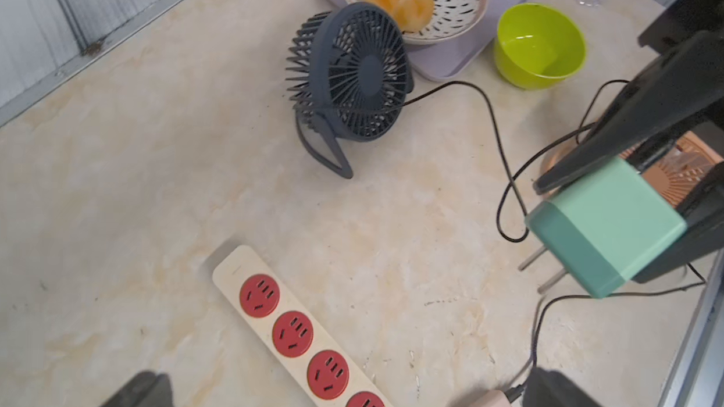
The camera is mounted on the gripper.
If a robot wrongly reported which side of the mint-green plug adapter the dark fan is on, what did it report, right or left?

Right

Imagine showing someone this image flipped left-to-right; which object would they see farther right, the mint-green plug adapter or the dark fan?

The dark fan

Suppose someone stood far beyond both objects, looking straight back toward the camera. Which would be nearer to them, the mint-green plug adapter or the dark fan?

The dark fan

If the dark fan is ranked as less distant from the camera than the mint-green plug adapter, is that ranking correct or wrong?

Wrong

